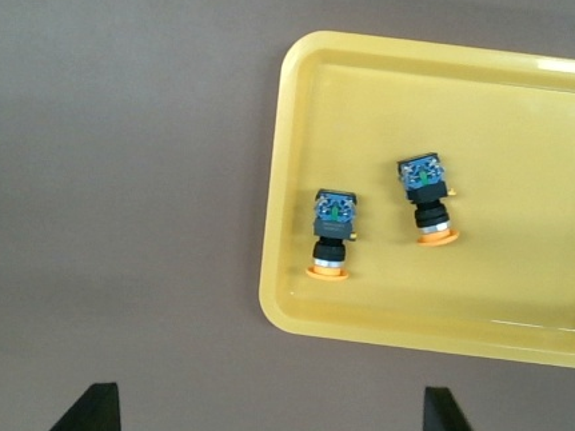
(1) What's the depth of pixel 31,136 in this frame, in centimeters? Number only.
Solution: 48.9
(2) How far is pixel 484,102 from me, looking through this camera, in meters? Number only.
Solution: 0.443
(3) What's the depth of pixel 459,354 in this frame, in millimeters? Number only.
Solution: 488
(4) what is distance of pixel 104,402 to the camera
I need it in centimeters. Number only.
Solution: 14.1
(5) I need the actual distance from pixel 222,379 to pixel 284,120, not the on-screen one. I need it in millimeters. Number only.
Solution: 264
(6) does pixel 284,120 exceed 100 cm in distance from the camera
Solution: No
